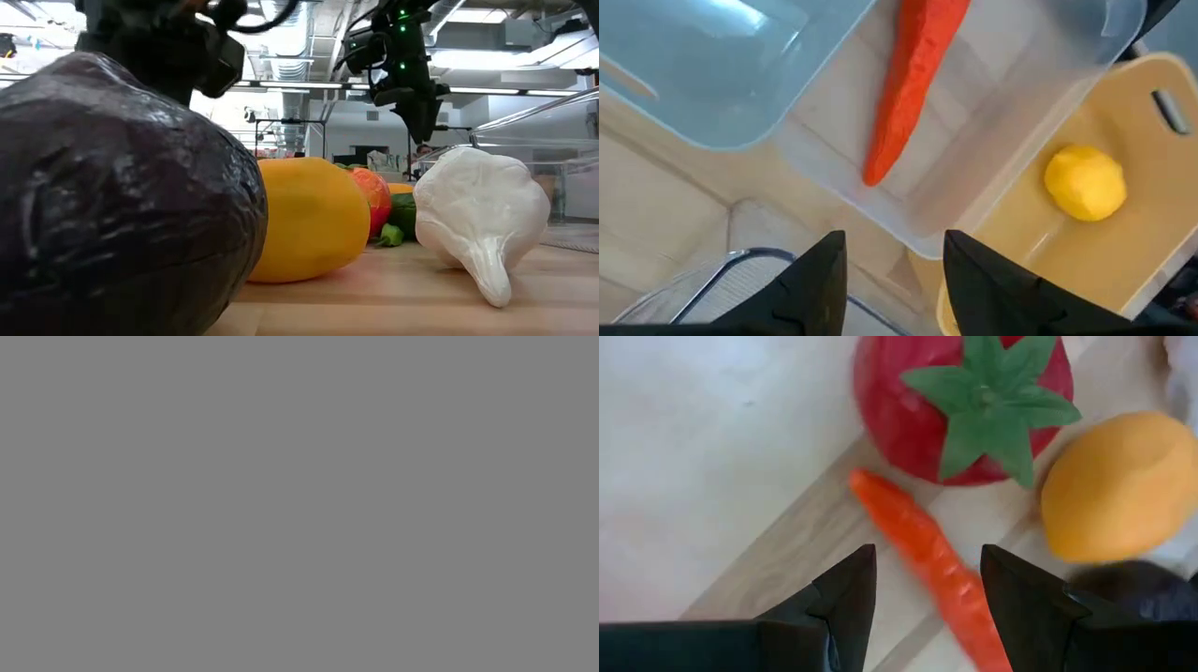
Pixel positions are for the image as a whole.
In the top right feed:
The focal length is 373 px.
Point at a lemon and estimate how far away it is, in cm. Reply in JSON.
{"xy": [1085, 183], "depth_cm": 26.4}
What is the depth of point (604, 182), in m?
0.21
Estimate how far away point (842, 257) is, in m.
0.09
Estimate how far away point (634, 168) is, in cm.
20.8
